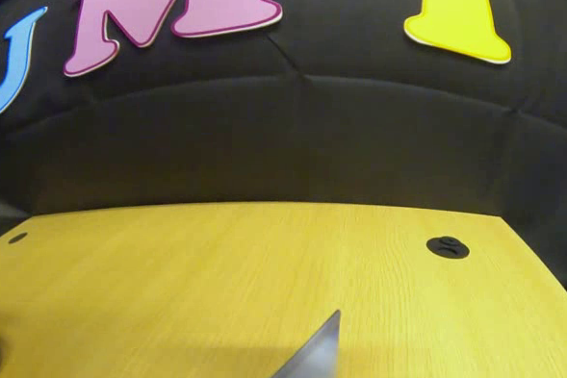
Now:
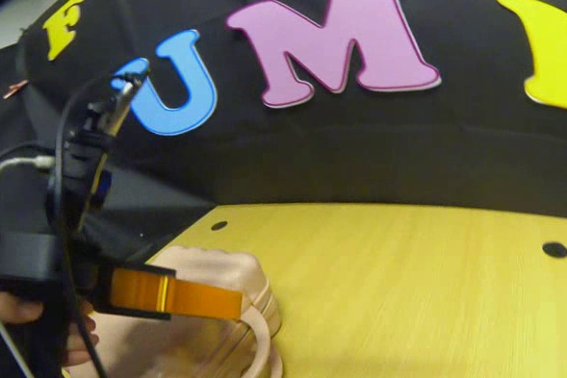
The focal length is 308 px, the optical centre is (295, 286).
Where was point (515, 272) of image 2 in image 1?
[390, 275]
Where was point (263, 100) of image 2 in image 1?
[65, 68]
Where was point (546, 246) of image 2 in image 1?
[433, 243]
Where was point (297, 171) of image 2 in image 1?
[94, 161]
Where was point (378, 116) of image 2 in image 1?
[195, 73]
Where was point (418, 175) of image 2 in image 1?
[239, 153]
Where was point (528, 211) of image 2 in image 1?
[403, 204]
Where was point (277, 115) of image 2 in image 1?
[76, 86]
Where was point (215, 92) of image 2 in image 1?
[27, 67]
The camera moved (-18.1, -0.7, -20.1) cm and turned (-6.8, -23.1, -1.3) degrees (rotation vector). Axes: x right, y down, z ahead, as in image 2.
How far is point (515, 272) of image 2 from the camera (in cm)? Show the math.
In image 1: (390, 275)
Lens distortion: too large to triangulate
Depth by eye ≈ 45.3 cm
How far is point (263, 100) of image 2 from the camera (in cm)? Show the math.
In image 1: (65, 68)
Lens distortion: too large to triangulate
Depth by eye ≈ 56.0 cm
